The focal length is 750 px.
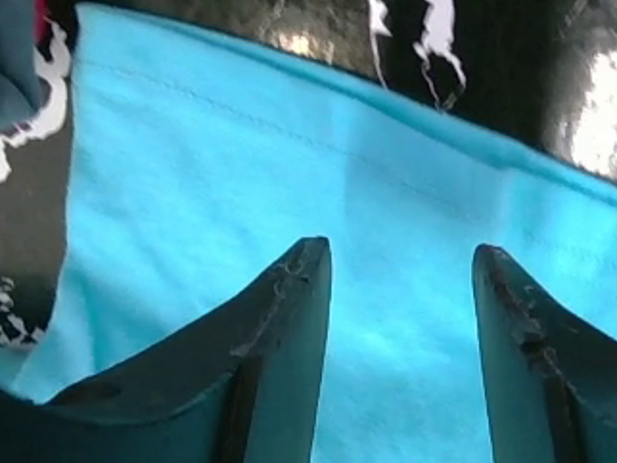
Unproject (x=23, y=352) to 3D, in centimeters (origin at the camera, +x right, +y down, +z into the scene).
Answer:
(-7.0, 3.0, 20.0)

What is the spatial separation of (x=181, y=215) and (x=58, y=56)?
0.044 m

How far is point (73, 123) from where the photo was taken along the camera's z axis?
17.7cm

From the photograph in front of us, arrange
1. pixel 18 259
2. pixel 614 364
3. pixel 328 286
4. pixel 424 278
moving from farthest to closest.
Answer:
1. pixel 18 259
2. pixel 424 278
3. pixel 328 286
4. pixel 614 364

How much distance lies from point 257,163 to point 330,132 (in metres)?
0.018

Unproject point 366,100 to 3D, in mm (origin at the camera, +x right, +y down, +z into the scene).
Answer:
(13, -28, 160)

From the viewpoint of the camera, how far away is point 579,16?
0.144 m

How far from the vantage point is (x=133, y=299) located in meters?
0.187

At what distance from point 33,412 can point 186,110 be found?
0.130m

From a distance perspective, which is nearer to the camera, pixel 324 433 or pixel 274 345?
pixel 274 345

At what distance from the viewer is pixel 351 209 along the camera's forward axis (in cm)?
16.9

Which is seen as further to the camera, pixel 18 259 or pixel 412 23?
pixel 18 259

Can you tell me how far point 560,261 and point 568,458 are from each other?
0.328 ft

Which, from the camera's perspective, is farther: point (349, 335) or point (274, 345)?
point (349, 335)

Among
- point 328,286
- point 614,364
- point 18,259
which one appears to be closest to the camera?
point 614,364

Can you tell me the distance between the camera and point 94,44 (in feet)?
0.549

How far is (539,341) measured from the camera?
9.3 centimetres

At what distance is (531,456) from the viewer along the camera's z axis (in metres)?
0.089

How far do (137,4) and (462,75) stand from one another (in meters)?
0.072

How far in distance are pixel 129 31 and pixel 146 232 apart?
46 millimetres

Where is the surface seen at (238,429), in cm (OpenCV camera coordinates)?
(-0.7, 2.0, 7.8)

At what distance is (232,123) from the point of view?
0.167 m

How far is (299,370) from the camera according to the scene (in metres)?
0.114
